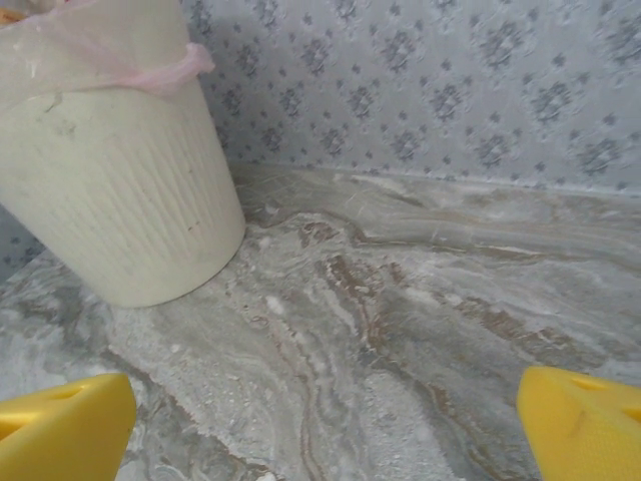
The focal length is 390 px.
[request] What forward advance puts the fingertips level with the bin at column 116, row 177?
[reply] 287 millimetres.
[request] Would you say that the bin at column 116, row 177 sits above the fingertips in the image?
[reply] Yes.
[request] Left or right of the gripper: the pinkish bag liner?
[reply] Left.
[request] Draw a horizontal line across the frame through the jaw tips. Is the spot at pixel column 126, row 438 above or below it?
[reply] Below.
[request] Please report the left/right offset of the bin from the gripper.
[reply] 193 millimetres left.
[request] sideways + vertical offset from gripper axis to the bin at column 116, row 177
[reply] 193 millimetres left, 30 millimetres down.
